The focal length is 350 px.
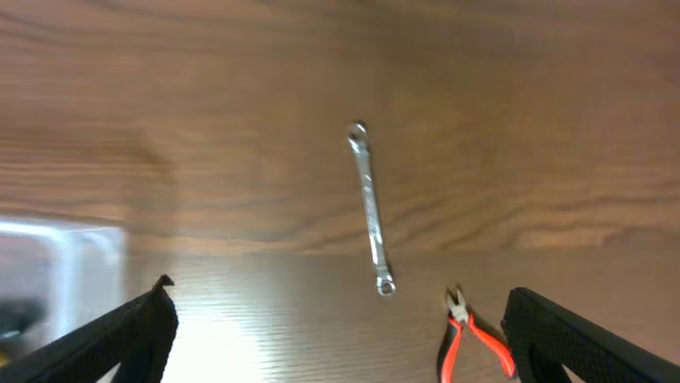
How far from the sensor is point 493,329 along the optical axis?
1.146ft

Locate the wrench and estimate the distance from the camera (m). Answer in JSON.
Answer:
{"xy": [369, 207], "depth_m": 0.337}

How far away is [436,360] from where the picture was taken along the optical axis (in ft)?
1.128

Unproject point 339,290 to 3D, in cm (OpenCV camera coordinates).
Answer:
(0.3, 9.8, 33.5)

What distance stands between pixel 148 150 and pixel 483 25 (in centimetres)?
35.1

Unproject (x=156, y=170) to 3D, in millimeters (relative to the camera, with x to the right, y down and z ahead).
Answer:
(-168, -18, 320)

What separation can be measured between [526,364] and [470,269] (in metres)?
0.278

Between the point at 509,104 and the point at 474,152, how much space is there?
0.204 feet

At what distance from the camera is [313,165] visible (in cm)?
33.3

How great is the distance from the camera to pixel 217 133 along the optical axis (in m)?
0.325

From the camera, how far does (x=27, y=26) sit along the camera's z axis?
0.310m

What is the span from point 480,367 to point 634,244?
211mm

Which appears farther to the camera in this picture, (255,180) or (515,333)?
(255,180)

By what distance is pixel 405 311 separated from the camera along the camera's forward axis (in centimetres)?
34.1

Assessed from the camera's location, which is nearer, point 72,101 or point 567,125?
point 72,101

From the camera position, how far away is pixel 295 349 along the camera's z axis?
0.332 m

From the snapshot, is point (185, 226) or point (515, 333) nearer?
point (515, 333)

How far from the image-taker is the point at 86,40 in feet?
1.031
